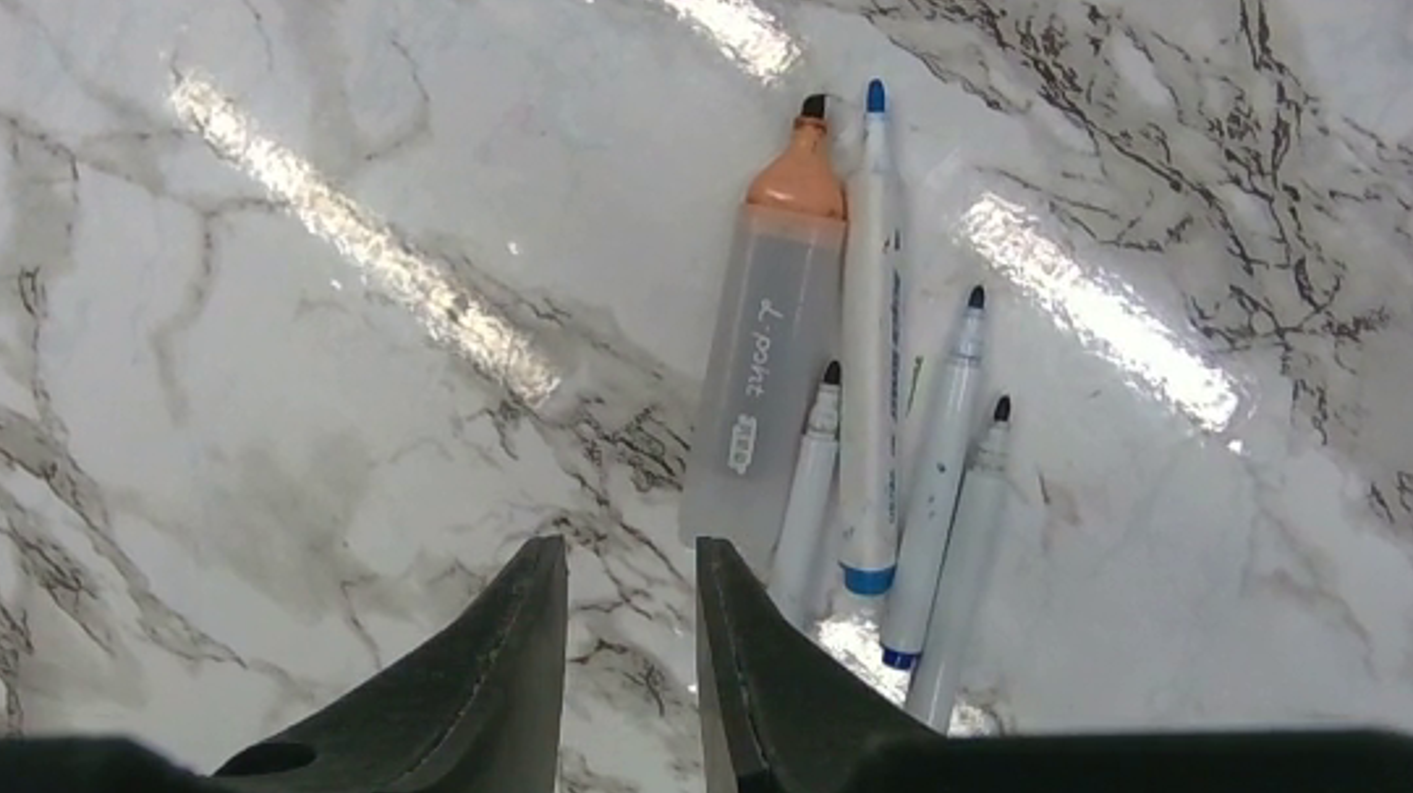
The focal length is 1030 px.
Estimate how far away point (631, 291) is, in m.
0.240
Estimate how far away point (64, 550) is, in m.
0.283
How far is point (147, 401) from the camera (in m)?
0.271
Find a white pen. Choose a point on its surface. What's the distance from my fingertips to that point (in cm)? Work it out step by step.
Where the fingertips would meet: at (629, 563), depth ≈ 14.9 cm
White pen: at (945, 414), depth ≈ 22.7 cm
Ahead = object depth - fingertip depth = 22.7 - 14.9 = 7.8 cm
Right of the fingertips ≈ 6.7 cm
Down from the fingertips ≈ -2.2 cm
Total distance = sqrt(ahead^2 + right^2 + down^2) = sqrt(7.8^2 + 6.7^2 + (-2.2)^2) = 10.5 cm
